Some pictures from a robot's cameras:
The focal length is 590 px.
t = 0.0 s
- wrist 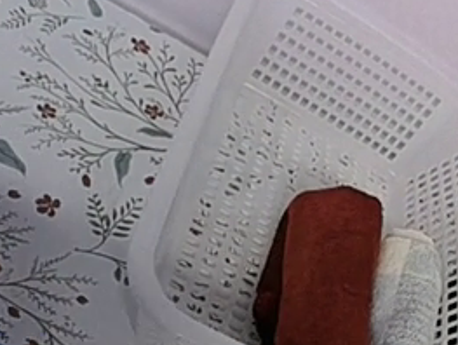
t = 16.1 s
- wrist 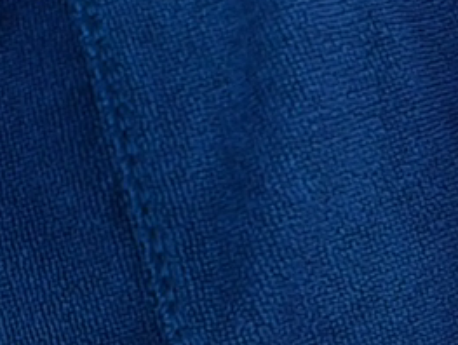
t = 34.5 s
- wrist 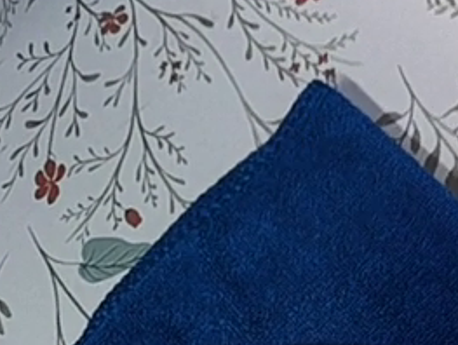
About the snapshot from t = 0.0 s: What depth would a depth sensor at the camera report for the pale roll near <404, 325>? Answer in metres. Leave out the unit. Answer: 0.374
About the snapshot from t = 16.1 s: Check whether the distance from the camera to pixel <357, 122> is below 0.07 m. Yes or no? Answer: No
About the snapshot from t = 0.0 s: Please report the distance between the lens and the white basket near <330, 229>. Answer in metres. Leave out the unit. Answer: 0.396
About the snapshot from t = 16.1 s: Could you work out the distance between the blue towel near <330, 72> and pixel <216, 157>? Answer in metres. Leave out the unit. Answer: 0.026
